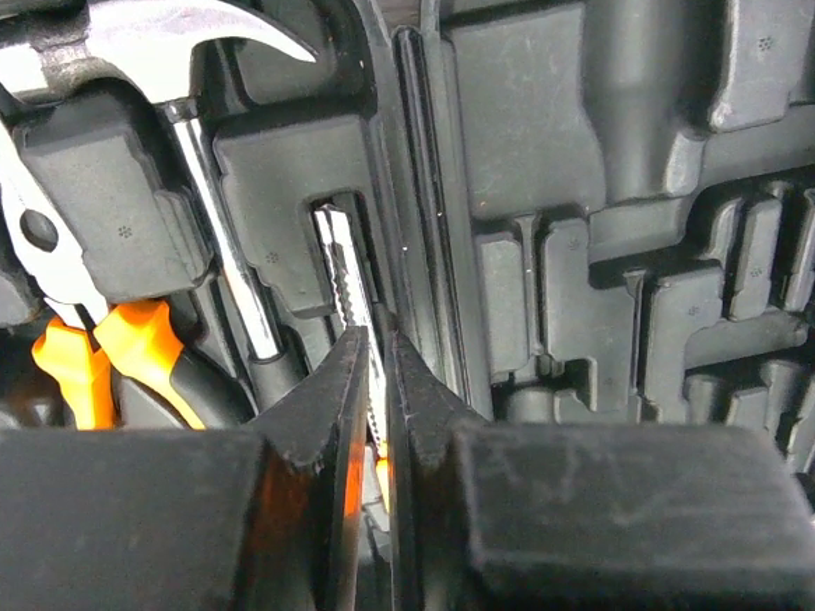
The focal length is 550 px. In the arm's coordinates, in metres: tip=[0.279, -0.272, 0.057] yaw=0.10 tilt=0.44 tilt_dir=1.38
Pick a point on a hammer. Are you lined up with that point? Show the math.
Hammer: pixel (137, 37)
Where the gripper would land: (367, 311)
Error right in the picture ≈ -0.053 m
Error up in the picture ≈ 0.076 m
Picture right, in the arm's axes = (cos(yaw), sin(yaw)) = (cos(0.10), sin(0.10)) = (0.995, 0.100)
Picture up, in the arm's axes = (-sin(yaw), cos(yaw)) = (-0.100, 0.995)
Move = error right · picture right + error up · picture up = -0.053 · (0.995, 0.100) + 0.076 · (-0.100, 0.995) = (-0.060, 0.070) m
New position = tip + move = (0.279, -0.272) + (-0.060, 0.070) = (0.219, -0.202) m
Length of the move = √((-0.060)² + 0.070²) = 0.092 m
Lined up (within 0.02 m)? 0.092 ≥ 0.02, so no
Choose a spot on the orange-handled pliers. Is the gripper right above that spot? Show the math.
Orange-handled pliers: pixel (134, 334)
Where the gripper would land: (367, 311)
Error right in the picture ≈ -0.069 m
Error up in the picture ≈ -0.004 m
Picture right, in the arm's axes = (cos(yaw), sin(yaw)) = (cos(0.10), sin(0.10)) = (0.995, 0.100)
Picture up, in the arm's axes = (-sin(yaw), cos(yaw)) = (-0.100, 0.995)
Move = error right · picture right + error up · picture up = -0.069 · (0.995, 0.100) + (-0.004) · (-0.100, 0.995) = (-0.068, -0.011) m
New position = tip + move = (0.279, -0.272) + (-0.068, -0.011) = (0.211, -0.283) m
Length of the move = √((-0.068)² + (-0.011)²) = 0.069 m
Lined up (within 0.02 m)? 0.069 ≥ 0.02, so no
